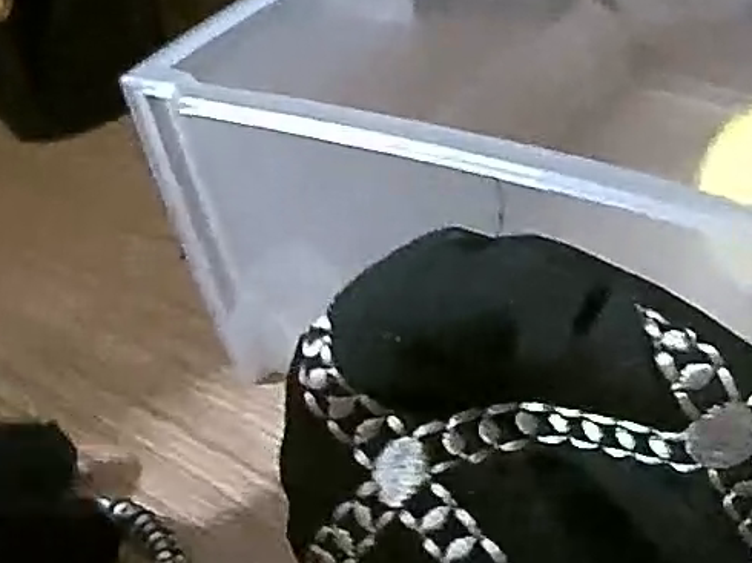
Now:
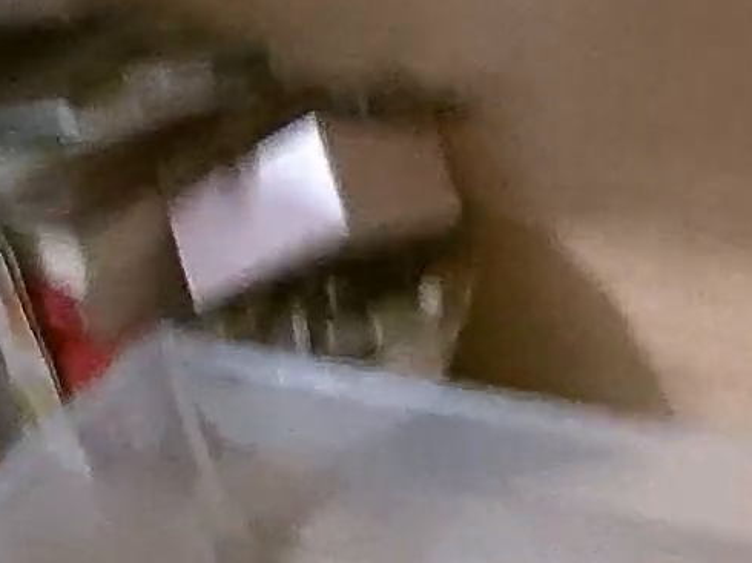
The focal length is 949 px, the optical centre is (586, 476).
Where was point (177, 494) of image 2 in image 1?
out of view
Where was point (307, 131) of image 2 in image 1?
out of view
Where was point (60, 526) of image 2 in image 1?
out of view
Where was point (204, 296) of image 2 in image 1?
out of view
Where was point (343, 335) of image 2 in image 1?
out of view
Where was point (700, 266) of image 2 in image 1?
out of view
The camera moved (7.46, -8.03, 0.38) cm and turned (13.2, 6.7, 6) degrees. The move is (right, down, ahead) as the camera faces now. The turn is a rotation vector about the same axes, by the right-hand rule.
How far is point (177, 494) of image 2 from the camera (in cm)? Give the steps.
Match in image 1: out of view, so can't triangulate
Depth by eye: about 26.4 cm
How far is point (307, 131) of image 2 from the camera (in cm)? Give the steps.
Match in image 1: out of view, so can't triangulate
Depth by eye: about 25.9 cm
